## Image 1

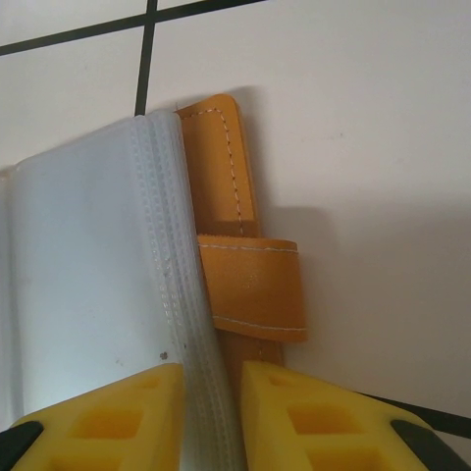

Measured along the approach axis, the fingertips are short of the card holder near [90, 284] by 1.8 cm.
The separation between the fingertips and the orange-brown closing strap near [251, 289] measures 2.7 cm.
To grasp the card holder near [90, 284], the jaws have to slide left.
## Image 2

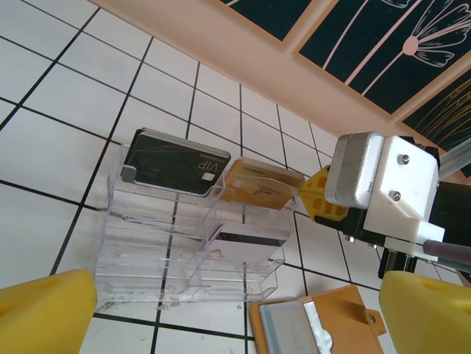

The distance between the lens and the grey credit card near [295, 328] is 33.4 cm.
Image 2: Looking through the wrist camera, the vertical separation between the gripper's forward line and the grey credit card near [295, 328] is 23.0 cm down.
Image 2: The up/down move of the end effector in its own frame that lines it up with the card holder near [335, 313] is 23.9 cm down.
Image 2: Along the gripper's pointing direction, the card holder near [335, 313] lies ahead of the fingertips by 18.0 cm.
